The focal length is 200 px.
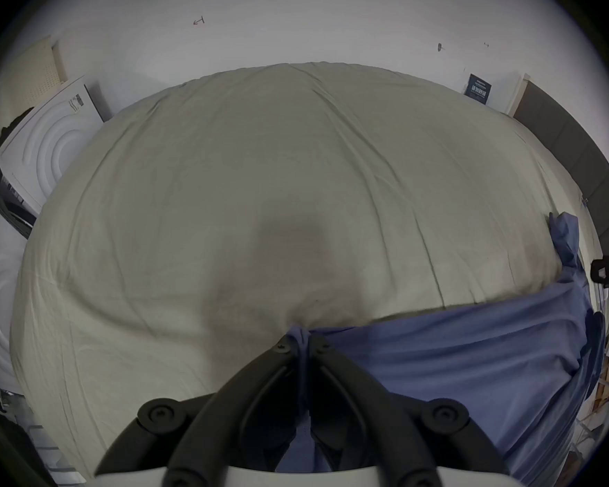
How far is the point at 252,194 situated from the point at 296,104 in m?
0.19

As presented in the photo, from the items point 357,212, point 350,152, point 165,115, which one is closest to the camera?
point 357,212

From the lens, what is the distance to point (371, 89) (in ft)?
1.02

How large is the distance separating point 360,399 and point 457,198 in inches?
7.95

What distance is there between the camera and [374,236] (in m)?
0.15

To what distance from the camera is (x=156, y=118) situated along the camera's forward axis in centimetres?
28.8

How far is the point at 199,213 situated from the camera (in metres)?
0.16

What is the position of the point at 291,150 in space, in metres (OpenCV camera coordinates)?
(-0.013, -0.097, 0.189)

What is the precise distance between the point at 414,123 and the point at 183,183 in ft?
1.05

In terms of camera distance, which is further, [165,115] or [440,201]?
[165,115]

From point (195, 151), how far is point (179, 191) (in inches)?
2.54

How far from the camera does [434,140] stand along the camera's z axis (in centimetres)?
21.4

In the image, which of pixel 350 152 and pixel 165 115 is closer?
pixel 350 152

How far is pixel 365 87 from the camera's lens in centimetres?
31.4

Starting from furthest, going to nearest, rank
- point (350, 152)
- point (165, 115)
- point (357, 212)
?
1. point (165, 115)
2. point (350, 152)
3. point (357, 212)

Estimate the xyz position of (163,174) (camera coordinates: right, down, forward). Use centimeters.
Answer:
(-16.3, -8.2, 18.2)

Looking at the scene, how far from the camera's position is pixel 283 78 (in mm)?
349

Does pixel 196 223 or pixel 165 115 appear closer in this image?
pixel 196 223

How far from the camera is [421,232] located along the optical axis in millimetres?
143

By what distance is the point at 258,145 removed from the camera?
7.67 inches

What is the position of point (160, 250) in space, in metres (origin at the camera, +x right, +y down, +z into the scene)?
(-0.138, 0.006, 0.155)

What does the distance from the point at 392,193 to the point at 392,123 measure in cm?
14.8

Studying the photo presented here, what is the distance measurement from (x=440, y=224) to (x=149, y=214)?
28.2 cm
